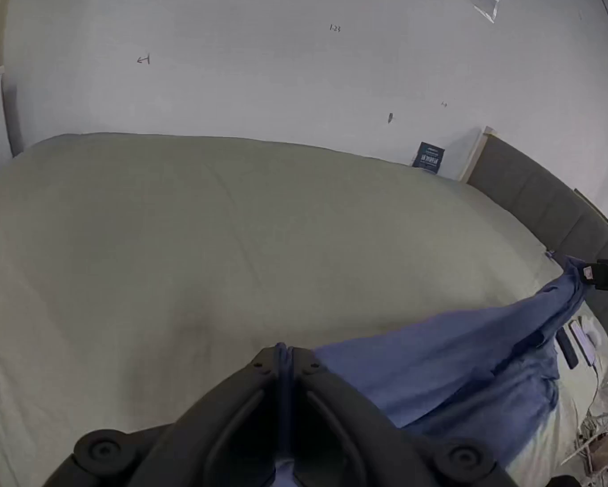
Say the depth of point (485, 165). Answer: 1055mm.
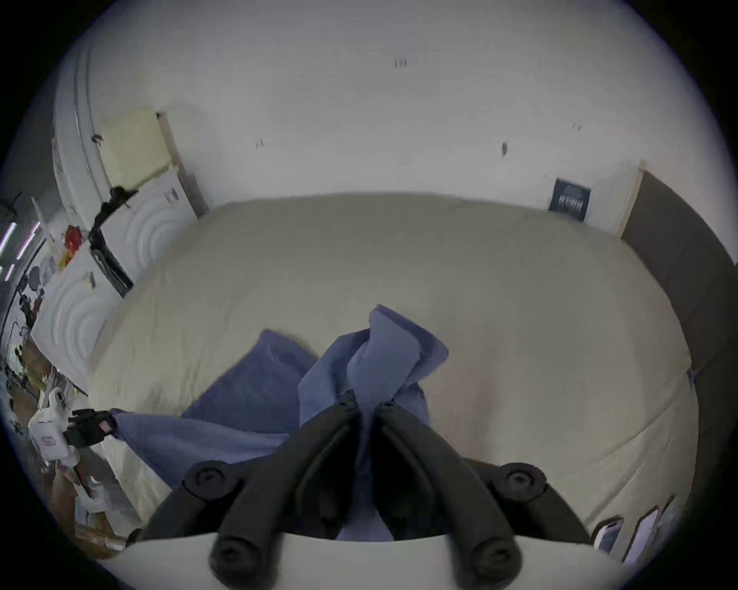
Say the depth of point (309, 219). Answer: 652mm.
